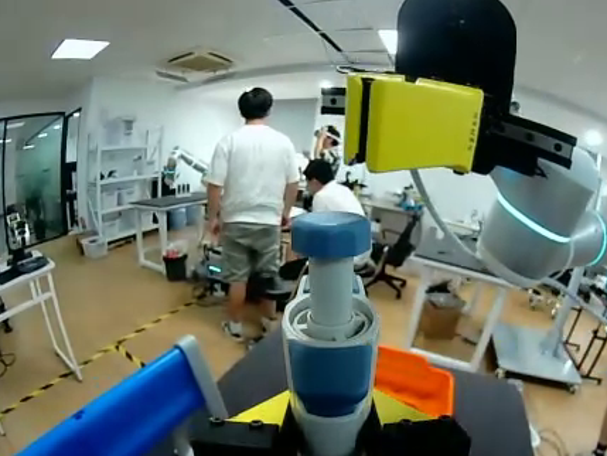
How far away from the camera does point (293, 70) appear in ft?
12.37

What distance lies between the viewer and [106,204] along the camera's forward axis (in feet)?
12.17

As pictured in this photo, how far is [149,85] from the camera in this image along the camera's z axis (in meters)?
4.16

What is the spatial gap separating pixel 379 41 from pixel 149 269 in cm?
352.2

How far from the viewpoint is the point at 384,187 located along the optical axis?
16.415 ft

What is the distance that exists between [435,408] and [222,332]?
6.048 ft

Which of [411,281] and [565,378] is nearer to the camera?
[565,378]

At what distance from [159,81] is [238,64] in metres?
1.58

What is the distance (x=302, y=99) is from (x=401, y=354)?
5.86 m

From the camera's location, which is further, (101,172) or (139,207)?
(101,172)

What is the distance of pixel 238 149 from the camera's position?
5.342ft

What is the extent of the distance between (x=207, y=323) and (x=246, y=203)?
1071 millimetres

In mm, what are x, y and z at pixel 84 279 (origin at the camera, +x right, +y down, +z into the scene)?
(-2484, 447, 2692)

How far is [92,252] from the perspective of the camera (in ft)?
10.98

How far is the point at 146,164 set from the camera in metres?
4.37

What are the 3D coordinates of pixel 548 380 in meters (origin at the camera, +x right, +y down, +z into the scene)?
(1.857, 1.068, 1.487)

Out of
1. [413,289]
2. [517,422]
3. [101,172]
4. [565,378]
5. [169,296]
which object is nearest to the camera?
[517,422]

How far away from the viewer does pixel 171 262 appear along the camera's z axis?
9.167ft

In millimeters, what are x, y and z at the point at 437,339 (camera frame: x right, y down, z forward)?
(1076, 865, 2110)

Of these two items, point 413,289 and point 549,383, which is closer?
point 549,383

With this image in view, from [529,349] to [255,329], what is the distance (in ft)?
7.32

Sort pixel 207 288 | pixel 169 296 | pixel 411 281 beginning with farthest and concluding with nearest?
pixel 411 281
pixel 207 288
pixel 169 296

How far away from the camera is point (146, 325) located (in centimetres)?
203.4
